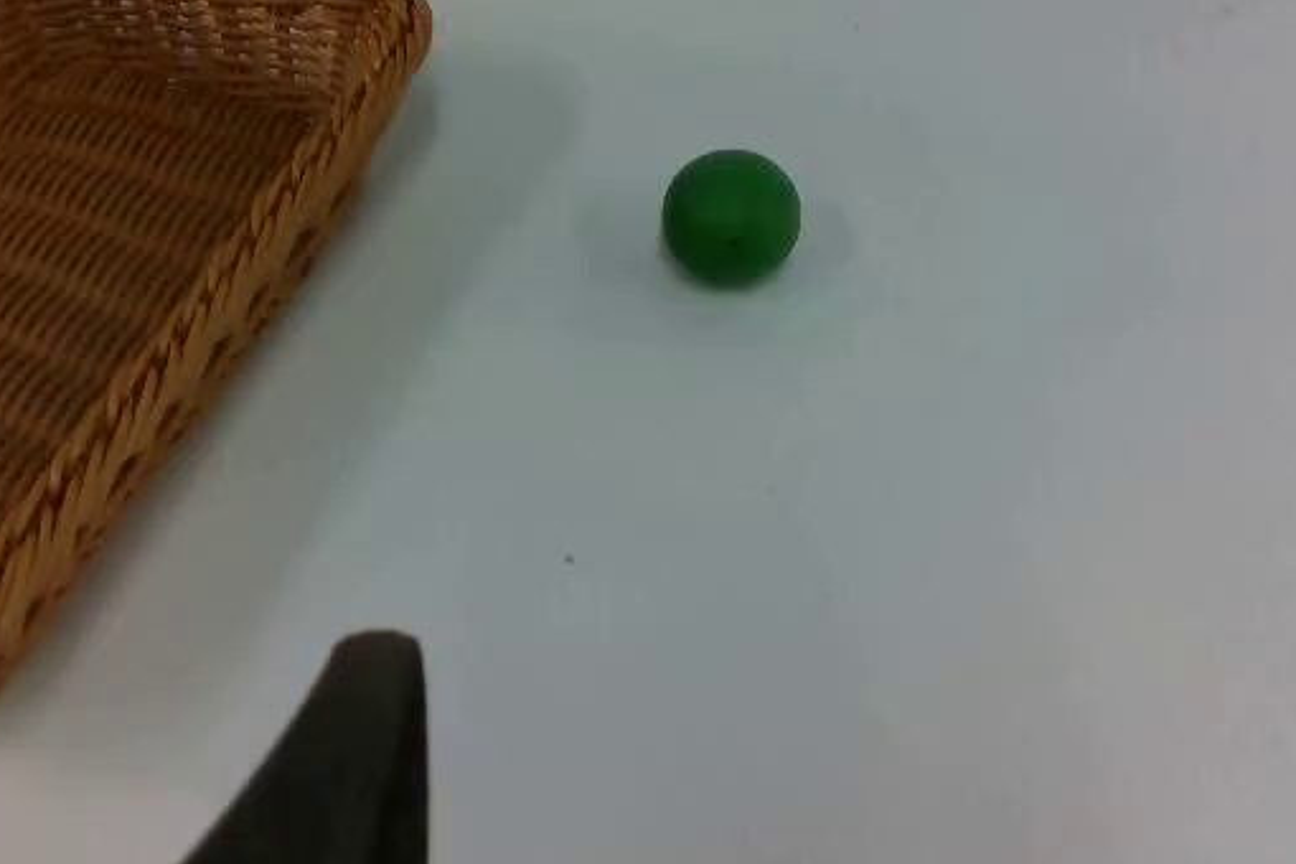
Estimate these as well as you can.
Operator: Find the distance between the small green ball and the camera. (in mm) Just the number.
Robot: 477
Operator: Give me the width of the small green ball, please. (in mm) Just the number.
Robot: 43
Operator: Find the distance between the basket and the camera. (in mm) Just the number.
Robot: 460
